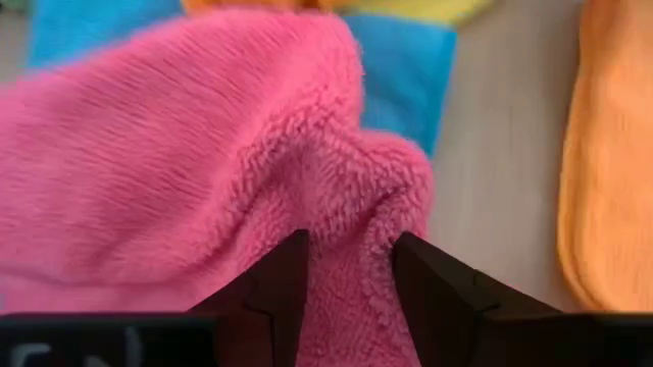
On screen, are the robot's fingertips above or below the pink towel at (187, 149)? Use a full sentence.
In the camera image, the robot's fingertips are below the pink towel at (187, 149).
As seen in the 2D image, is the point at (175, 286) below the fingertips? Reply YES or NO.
YES.
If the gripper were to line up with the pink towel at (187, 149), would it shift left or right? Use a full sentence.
To bring the tool in line with the pink towel at (187, 149), nudge it left.
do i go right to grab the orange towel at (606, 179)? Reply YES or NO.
YES
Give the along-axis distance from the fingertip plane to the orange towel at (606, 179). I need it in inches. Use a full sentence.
Along the gripper's pointing direction, the orange towel at (606, 179) lies ahead of the fingertips by 1.1 inches.
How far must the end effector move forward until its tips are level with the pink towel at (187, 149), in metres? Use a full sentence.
Moving straight along its axis, the tool tip reaches the level of the pink towel at (187, 149) after 0.023 metres.
